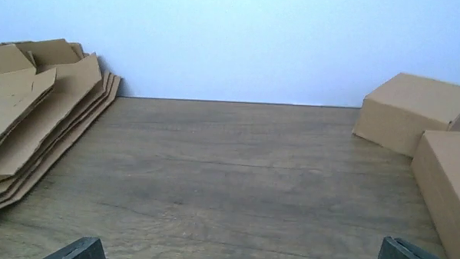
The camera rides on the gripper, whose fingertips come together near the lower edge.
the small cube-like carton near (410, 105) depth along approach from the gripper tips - 28 cm
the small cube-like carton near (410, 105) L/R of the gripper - right
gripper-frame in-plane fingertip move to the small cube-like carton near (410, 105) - 21 cm to the right; 3 cm down
